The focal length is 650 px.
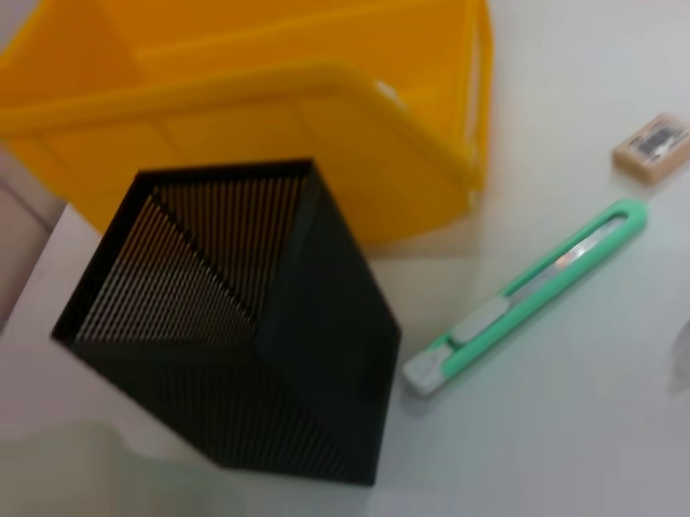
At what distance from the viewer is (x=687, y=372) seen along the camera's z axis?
240 millimetres

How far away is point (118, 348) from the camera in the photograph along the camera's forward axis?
0.191m

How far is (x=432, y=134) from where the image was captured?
0.824 ft

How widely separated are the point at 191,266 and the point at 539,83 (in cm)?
21.8

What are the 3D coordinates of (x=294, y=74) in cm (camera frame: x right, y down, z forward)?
(-1.5, -6.6, 23.2)

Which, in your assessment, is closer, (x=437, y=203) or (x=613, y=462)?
(x=613, y=462)

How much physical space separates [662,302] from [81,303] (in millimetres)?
214

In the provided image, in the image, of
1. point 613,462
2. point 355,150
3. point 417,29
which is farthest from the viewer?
point 417,29

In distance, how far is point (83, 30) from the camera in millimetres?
355

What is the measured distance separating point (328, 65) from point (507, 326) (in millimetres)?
125

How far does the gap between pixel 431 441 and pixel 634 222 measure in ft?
0.411

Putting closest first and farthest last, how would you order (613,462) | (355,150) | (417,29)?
(613,462) → (355,150) → (417,29)

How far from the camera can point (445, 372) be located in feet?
0.849

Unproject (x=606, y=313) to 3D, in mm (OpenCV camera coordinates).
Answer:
(107, 21, 264)

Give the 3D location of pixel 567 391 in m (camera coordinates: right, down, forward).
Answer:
(0.087, 0.049, 0.249)

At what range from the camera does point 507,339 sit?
0.888ft

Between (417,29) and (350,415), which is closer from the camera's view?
(350,415)

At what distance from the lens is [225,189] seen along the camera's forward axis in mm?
233

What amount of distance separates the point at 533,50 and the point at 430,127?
0.533 ft

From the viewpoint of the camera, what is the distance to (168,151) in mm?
283

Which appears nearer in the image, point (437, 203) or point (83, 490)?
point (83, 490)

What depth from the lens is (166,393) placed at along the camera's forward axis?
0.695 feet

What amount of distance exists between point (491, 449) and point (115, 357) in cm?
13.9
